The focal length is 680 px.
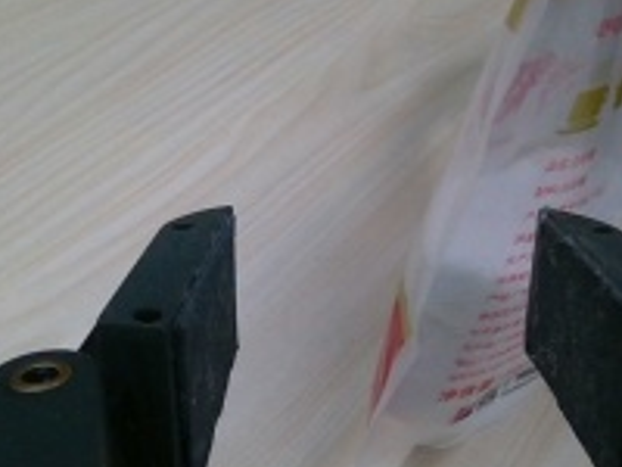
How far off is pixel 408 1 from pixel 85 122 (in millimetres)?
218

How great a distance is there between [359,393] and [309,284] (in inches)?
2.06

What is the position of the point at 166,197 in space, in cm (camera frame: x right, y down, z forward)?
(-6.3, -1.5, 30.2)

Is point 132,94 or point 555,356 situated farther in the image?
point 132,94

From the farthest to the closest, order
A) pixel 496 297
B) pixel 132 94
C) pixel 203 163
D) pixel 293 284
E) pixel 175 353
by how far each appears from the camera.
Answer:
pixel 132 94 → pixel 203 163 → pixel 293 284 → pixel 496 297 → pixel 175 353

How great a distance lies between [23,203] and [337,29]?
0.673ft

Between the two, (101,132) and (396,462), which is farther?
(101,132)

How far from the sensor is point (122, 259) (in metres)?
0.278

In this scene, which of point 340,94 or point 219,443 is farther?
point 340,94

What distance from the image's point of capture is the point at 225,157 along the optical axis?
1.059ft

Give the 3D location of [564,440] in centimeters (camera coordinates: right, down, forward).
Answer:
(9.4, 7.6, 24.2)

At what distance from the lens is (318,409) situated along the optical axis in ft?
0.795

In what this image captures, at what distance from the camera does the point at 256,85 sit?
1.180ft

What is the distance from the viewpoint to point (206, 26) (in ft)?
1.284

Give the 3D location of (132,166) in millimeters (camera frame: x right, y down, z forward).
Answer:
(-81, -30, 313)

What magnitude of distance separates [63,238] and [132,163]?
2.00 inches

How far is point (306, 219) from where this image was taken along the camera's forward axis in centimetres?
30.2

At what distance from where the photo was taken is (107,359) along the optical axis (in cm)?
7.9

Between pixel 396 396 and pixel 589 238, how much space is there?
0.316ft

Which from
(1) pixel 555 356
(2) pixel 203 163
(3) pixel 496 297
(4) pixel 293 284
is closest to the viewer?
(1) pixel 555 356

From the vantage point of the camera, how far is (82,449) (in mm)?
62

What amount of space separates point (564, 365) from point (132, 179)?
9.62 inches

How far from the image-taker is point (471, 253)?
160 millimetres
